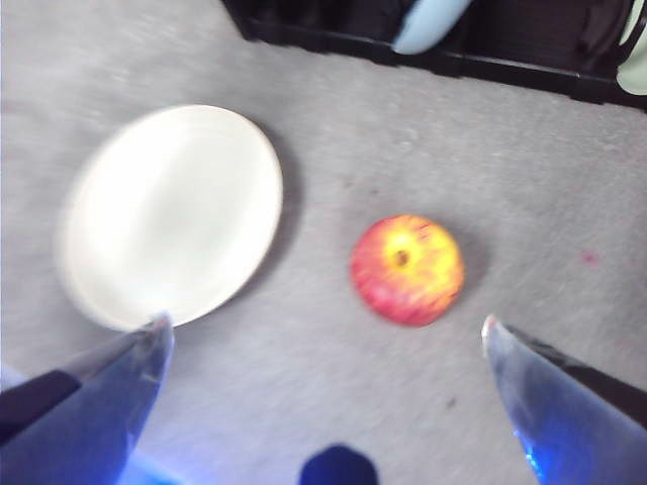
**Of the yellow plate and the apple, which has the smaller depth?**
the apple

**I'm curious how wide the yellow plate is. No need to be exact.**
about 219 millimeters

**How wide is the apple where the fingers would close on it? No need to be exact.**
about 70 millimeters

